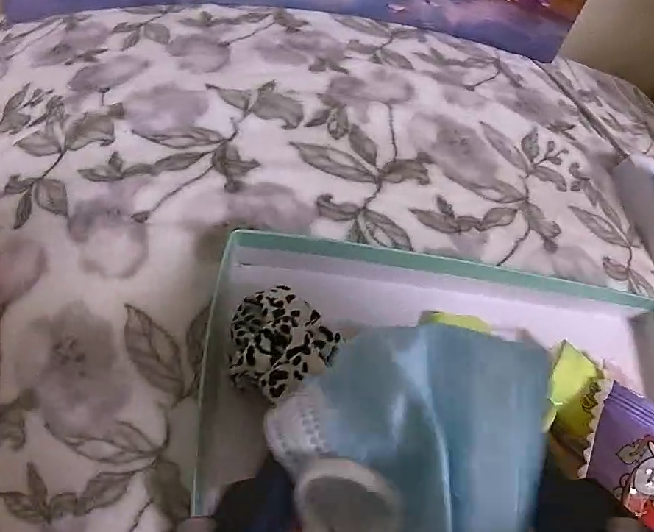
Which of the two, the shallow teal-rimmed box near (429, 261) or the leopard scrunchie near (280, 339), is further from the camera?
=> The shallow teal-rimmed box.
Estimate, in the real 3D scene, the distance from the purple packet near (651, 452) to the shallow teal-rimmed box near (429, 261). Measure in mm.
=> Approximately 147mm.
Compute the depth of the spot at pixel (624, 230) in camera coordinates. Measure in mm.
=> Approximately 324mm.
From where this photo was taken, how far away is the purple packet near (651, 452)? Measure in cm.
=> Approximately 12.4cm.
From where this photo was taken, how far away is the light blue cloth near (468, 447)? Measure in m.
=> Approximately 0.091m.
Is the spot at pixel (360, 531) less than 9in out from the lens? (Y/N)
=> Y.
